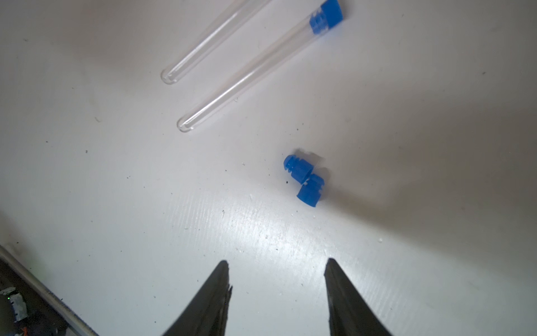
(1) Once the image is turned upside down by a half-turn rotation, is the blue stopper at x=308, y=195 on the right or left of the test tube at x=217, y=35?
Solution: left
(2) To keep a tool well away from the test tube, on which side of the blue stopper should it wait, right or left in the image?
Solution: right
